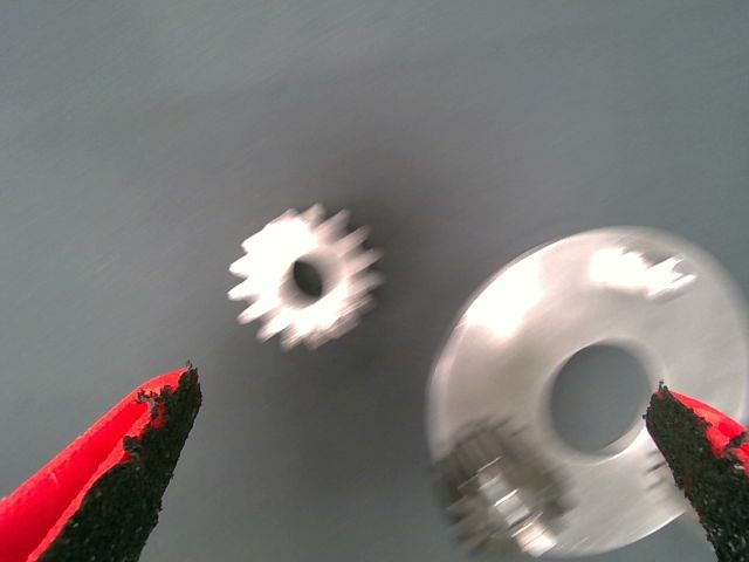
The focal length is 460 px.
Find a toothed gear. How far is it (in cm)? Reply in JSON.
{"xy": [295, 239], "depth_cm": 16.2}
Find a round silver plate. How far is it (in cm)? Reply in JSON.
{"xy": [636, 289], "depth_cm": 18.4}
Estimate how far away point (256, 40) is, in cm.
15.0
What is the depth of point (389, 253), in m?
0.169
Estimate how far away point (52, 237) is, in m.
0.152
